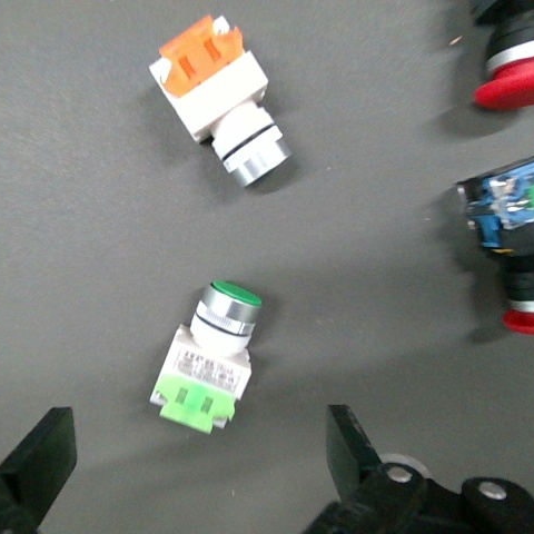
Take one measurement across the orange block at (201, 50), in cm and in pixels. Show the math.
Physical size ≈ 3.1 cm
Edges: (169, 73), (235, 28)
Apparent size = √((235 - 169)² + (73 - 28)²) = 80 px
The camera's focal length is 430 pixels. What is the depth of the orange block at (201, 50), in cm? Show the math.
Distance = focal length · physical size / apparent size = 430 · 3.1 / 80 = 16.7 cm
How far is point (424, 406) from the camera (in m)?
0.22
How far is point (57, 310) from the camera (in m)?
0.21
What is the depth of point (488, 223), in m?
0.19
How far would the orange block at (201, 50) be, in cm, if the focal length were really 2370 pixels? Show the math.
Distance = focal length · physical size / apparent size = 2370 · 3.1 / 80 = 91.8 cm
